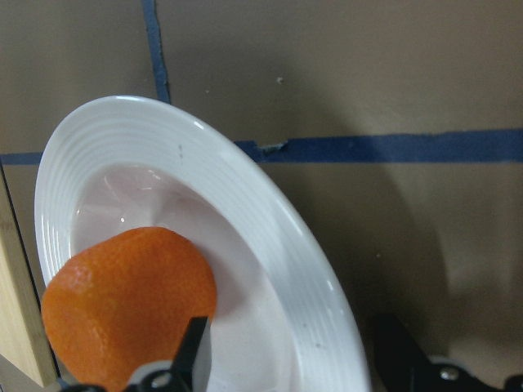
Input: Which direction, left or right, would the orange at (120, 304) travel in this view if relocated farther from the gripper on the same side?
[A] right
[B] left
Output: B
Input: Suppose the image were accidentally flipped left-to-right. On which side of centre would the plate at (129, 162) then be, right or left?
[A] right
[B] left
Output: A
